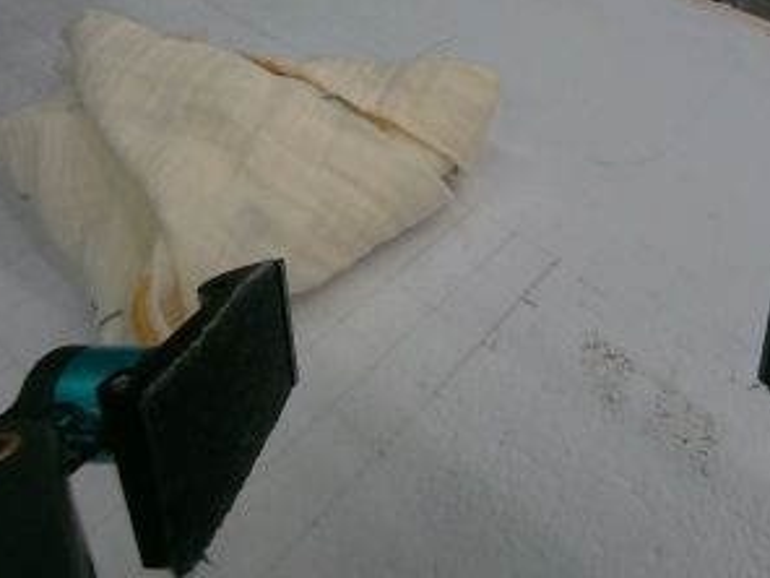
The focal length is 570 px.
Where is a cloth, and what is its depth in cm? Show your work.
Location: (230, 149)
Edge pixels: (1, 162), (427, 220)
Size in the image = √((427 - 1)² + (220 - 162)²) = 430 px
Real size ≈ 14.0 cm
Distance from the camera = focal length × real size / size in the image = 570 × 14.0 / 430 = 18.6 cm
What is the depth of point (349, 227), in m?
0.182
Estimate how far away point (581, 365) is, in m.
0.178
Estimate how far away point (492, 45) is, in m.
0.310
